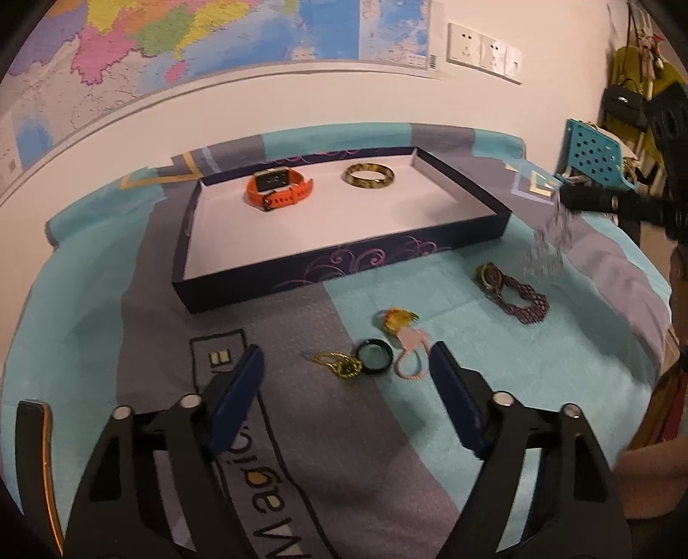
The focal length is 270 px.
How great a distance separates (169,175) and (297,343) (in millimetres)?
335

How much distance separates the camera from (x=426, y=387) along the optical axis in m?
0.14

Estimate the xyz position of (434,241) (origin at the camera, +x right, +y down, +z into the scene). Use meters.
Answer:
(0.071, -0.029, 0.205)

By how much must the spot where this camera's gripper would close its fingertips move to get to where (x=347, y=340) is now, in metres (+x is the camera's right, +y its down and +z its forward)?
(0.001, 0.004, 0.028)

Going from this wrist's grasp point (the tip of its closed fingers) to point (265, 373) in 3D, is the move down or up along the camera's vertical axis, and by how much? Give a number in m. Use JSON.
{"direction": "down", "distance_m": 0.021}

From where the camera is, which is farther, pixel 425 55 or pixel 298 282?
pixel 425 55

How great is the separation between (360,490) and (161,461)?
0.11m

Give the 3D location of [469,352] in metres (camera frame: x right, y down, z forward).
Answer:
(0.078, 0.048, 0.150)

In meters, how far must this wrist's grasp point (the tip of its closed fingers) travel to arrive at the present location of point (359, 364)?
0.02

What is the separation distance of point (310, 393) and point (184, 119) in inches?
15.37

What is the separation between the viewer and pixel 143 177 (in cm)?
28.5

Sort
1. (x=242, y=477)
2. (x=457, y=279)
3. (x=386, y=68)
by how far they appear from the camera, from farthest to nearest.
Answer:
1. (x=386, y=68)
2. (x=457, y=279)
3. (x=242, y=477)

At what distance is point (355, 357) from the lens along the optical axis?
15.0 cm

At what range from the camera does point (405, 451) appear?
0.11 meters

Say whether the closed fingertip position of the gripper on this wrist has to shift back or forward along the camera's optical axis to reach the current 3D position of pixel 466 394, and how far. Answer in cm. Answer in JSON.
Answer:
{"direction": "back", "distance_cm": 5.6}

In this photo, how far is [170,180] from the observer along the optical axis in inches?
12.22

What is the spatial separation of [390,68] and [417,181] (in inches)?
8.84

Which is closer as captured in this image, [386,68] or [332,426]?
[332,426]

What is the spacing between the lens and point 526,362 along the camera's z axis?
0.14 m

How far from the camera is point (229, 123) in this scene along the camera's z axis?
0.31 m

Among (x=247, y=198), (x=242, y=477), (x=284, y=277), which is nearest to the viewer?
(x=242, y=477)

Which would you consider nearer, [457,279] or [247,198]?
[457,279]

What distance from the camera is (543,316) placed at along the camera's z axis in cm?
16.3

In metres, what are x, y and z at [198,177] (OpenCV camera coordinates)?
(-0.220, -0.148, 0.328)

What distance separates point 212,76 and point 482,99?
51.6 cm

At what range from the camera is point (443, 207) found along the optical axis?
272 mm

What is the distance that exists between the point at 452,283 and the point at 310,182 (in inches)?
7.04
